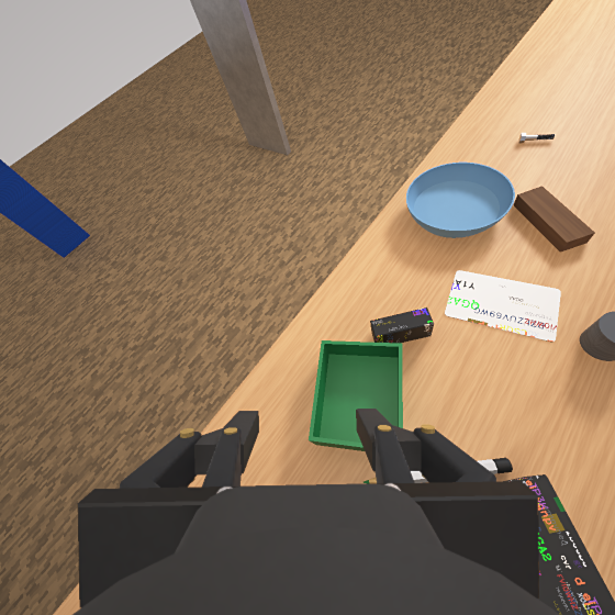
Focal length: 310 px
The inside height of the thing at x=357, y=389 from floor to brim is 2.5 cm.
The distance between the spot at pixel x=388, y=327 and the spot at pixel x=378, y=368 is 3.8 cm.
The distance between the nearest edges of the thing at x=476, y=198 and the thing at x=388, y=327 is 9.3 cm.
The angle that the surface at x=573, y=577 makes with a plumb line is 90 deg.
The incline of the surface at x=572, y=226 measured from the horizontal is 0 deg.
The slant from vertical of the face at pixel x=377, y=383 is 90 deg.
